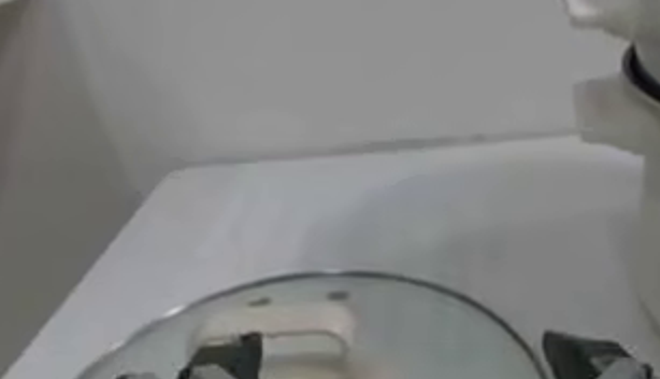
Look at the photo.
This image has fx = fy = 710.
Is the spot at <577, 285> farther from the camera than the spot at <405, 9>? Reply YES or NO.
NO
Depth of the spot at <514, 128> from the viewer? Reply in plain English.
Looks like 69.5 centimeters.
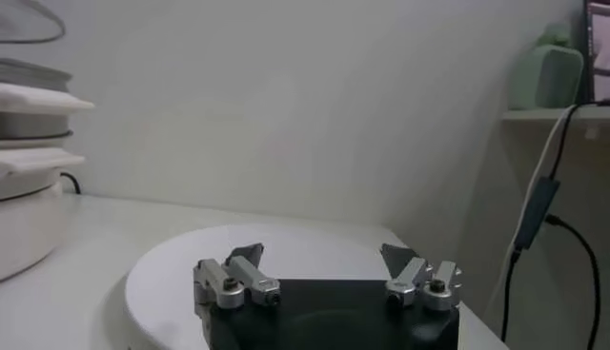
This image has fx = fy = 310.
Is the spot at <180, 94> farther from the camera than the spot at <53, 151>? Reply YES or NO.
YES
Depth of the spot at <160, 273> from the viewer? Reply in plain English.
Looks like 33.3 centimeters.
